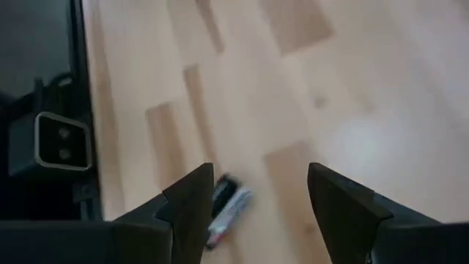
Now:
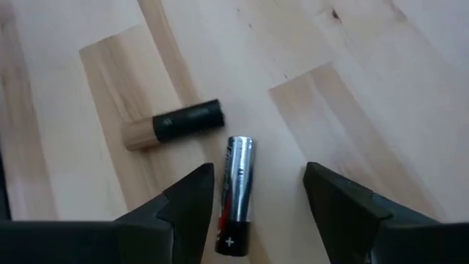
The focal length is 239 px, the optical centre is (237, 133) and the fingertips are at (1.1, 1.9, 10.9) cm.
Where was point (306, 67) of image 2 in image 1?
[292, 140]
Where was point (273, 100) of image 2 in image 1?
[265, 163]
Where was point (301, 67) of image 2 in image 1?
[288, 138]
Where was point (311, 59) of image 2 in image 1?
[296, 134]
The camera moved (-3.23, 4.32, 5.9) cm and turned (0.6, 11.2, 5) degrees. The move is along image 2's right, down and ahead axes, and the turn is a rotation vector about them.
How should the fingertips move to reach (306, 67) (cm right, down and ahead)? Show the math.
Match in image 1: (292, 140)
Lens distortion: small
Corrected for the turn = (292, 140) rotated by (-0.6, -11.2, -5) degrees = (245, 140)
Disparity in y = 140 − 67 = 73 px
Pixels from centre = 140 − 133 = 7 px
Depth = (focal length × move down − pixels from centre × move ahead) ÷ disparity = (239 × 4.32 − 7 × 5.9) ÷ 73 = (1032.48 − 41.3) ÷ 73 = 991.18 ÷ 73 = 13.6 cm
Right of the camera = (x − centre x) × depth ÷ focal length = (306 − 237) × 13.6 ÷ 239 = 3.9 cm
Down from the camera = (y − centre y) × depth ÷ focal length = (67 − 133) × 13.6 ÷ 239 = -3.8 cm
From the fingertips = (right, down, depth) − fingertips = (3.9, -3.8, 13.6) − (1.1, 1.9, 10.9) = (2.8, -5.7, 2.7) cm
Between the fingers? no
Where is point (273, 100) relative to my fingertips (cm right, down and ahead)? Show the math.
Match in image 1: (265, 163)
Lens distortion: small
Corrected for the turn = (265, 163) rotated by (-0.6, -11.2, -5) degrees = (221, 165)
Disparity in y = 165 − 100 = 65 px
Pixels from centre = 165 − 133 = 32 px
Depth = (focal length × move down − pixels from centre × move ahead) ÷ disparity = (239 × 4.32 − 32 × 5.9) ÷ 65 = (1032.48 − 188.8) ÷ 65 = 843.68 ÷ 65 = 13.0 cm
Right of the camera = (x − centre x) × depth ÷ focal length = (273 − 237) × 13.0 ÷ 239 = 2.0 cm
Down from the camera = (y − centre y) × depth ÷ focal length = (100 − 133) × 13.0 ÷ 239 = -1.8 cm
From the fingertips = (right, down, depth) − fingertips = (2.0, -1.8, 13.0) − (1.1, 1.9, 10.9) = (0.9, -3.7, 2.1) cm
Between the fingers? no
